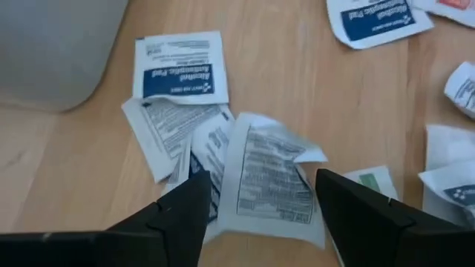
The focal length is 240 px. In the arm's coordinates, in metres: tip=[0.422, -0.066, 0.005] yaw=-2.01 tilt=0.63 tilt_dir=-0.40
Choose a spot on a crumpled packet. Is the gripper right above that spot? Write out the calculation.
Crumpled packet: at (271, 178)
Where the gripper would land: (261, 178)
Gap right in the picture: about 0.004 m
Gap up in the picture: about 0.000 m
Picture right, in the arm's axes = (cos(yaw), sin(yaw)) = (cos(-2.01), sin(-2.01)) = (-0.425, -0.905)
Picture up, in the arm's axes = (-sin(yaw), cos(yaw)) = (0.905, -0.425)
Move = gap right * picture right + gap up * picture up = 0.004 * (-0.425, -0.905) + 0.000 * (0.905, -0.425) = (-0.002, -0.004) m
Target = tip + move = (0.422, -0.066) + (-0.002, -0.004) = (0.420, -0.070) m
Distance to move = sqrt((-0.002)^2 + (-0.004)^2) = 0.004 m
Lined up (within 0.02 m)? 0.004 < 0.02, so yes
